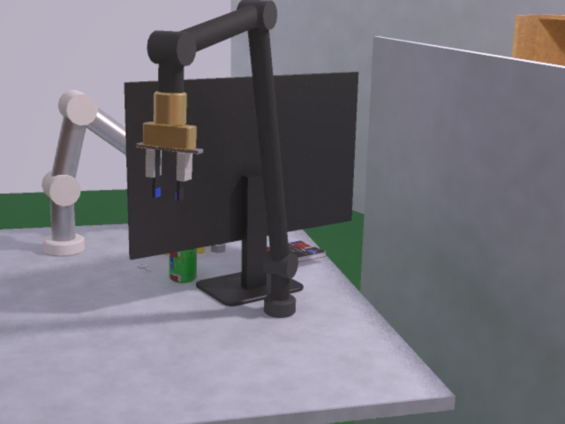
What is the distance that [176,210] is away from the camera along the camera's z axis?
174.0 cm

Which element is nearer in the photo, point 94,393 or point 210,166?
point 94,393

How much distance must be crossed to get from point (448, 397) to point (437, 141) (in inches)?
31.59

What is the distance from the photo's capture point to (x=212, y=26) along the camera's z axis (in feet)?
4.41

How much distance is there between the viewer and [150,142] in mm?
1305

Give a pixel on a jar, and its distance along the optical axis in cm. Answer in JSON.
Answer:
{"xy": [183, 266], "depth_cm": 191.1}

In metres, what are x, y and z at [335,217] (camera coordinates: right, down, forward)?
(0.134, 0.014, 2.007)

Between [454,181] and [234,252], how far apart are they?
2.035ft

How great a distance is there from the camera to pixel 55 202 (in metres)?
2.06

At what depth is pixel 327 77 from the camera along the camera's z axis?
74.40 inches

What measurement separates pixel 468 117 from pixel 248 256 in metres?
0.60

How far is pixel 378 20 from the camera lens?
5.67 m

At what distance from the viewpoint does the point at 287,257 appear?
170.8cm

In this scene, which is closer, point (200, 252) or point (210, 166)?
point (210, 166)

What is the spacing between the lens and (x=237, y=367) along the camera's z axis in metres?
1.50

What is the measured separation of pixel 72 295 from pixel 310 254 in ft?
2.06

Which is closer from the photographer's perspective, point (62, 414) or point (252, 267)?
point (62, 414)

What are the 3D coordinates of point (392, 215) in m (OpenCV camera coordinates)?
(0.324, 0.009, 2.352)
